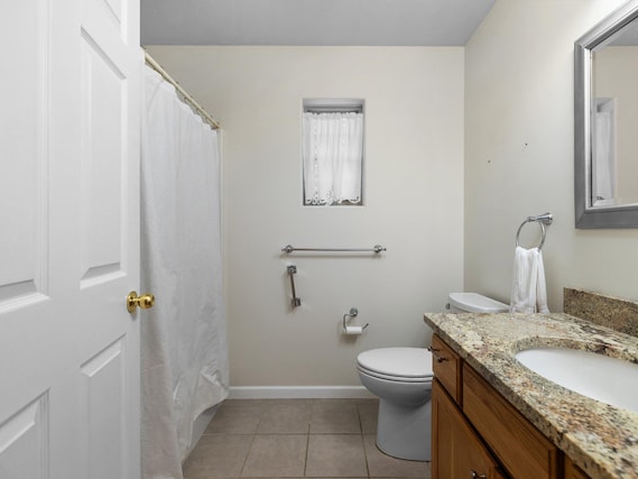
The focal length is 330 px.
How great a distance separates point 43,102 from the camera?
618 mm

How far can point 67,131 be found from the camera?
0.68 m

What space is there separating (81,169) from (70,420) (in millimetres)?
522

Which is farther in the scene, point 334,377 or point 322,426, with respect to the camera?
point 334,377

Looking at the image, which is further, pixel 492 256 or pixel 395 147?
pixel 395 147

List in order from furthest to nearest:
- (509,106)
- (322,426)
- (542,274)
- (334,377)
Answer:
(334,377) → (322,426) → (509,106) → (542,274)

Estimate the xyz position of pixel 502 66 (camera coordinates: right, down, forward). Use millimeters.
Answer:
(967, -906, 1665)

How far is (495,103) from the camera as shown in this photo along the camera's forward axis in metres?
1.75

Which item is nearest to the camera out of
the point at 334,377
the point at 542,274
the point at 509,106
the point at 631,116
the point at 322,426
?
the point at 631,116

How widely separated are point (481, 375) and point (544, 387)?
15 cm

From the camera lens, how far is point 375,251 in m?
2.18

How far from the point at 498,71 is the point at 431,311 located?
1.48 meters

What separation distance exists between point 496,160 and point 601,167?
0.72 meters

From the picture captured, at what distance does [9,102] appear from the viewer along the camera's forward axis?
55 cm

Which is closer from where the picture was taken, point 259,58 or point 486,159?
point 486,159

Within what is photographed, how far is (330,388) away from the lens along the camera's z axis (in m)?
2.21

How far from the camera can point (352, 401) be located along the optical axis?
2.18 metres

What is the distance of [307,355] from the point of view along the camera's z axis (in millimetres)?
2222

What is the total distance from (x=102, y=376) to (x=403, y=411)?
53.0 inches

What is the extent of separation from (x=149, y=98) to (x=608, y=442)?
1.60 m

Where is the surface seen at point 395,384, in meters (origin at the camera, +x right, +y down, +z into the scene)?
(0.36, 0.68, 1.52)

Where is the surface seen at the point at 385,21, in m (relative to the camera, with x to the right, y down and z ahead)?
(0.40, -1.29, 1.92)

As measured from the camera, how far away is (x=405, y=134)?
7.15 feet
